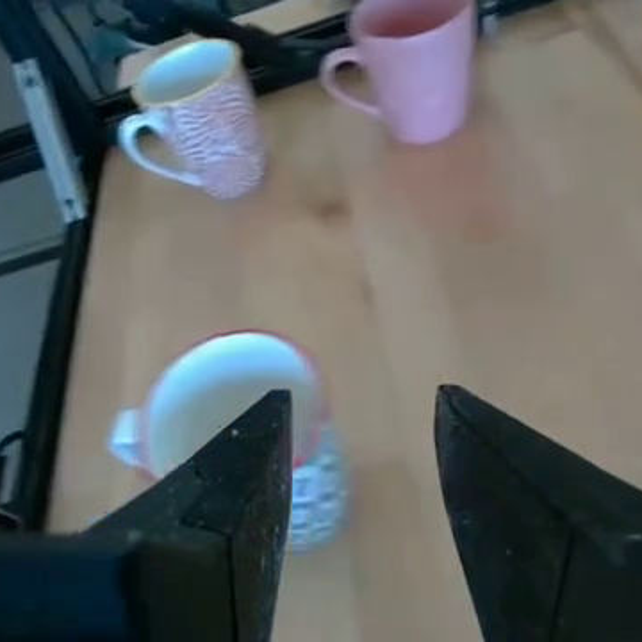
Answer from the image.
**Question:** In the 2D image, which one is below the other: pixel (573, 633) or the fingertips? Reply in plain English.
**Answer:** Pixel (573, 633) appears below the fingertips in the 2D image.

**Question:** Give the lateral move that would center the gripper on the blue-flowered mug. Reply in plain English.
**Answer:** About 4.1 centimetres left.

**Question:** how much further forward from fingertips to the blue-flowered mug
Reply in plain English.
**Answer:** The blue-flowered mug is 15.0 centimetres ahead.

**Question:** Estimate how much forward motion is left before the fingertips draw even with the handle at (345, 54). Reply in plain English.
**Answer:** Something like 38.8 centimetres.

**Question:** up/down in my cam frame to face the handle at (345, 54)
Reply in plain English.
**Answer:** Up, as the camera sees it.

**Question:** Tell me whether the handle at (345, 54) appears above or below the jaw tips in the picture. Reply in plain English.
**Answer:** The handle at (345, 54) appears above the jaw tips in the picture.

